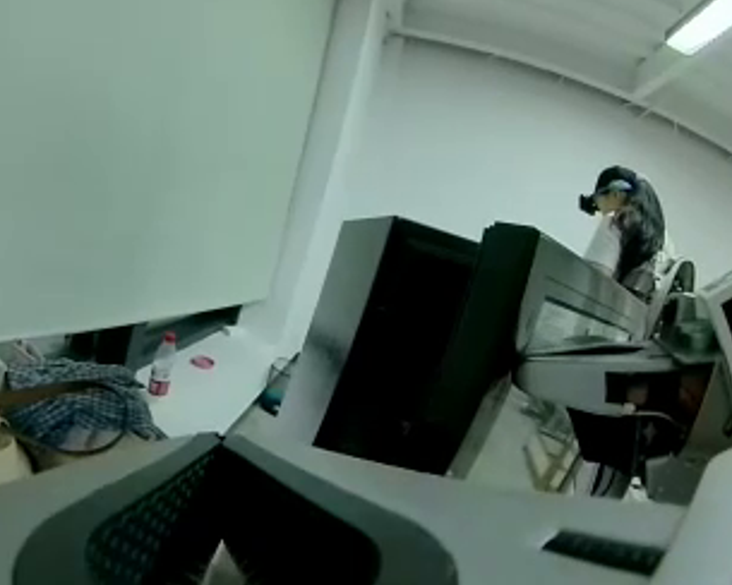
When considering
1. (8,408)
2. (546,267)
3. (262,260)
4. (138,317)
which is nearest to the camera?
(546,267)

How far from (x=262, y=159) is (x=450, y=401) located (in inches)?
49.24

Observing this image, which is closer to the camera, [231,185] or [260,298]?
[231,185]

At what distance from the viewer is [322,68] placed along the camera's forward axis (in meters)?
1.649

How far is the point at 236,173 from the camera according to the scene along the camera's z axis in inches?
44.37

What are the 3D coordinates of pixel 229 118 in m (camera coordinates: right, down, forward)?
(-0.386, -0.536, 0.973)

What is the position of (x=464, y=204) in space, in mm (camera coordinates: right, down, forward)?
(744, -628, 2772)

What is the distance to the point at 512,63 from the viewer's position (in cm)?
264.1

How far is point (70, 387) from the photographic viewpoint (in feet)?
1.401

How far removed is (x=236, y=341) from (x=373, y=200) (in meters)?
1.593

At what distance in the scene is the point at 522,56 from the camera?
250.3cm

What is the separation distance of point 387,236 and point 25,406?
1.915 feet

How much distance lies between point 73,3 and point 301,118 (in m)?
1.257

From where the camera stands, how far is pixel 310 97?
159.2 cm

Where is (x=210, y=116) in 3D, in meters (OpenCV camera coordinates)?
(-0.405, -0.498, 0.871)

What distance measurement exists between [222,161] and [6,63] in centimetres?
73.4

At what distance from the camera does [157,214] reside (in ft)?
2.589

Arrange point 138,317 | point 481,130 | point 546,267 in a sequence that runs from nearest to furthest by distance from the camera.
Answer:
1. point 546,267
2. point 138,317
3. point 481,130

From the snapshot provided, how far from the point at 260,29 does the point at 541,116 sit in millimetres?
2433

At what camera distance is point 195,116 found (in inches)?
31.75

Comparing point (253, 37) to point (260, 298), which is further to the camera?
point (260, 298)

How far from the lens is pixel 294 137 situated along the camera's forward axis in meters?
1.531

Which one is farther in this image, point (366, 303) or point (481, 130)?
point (481, 130)
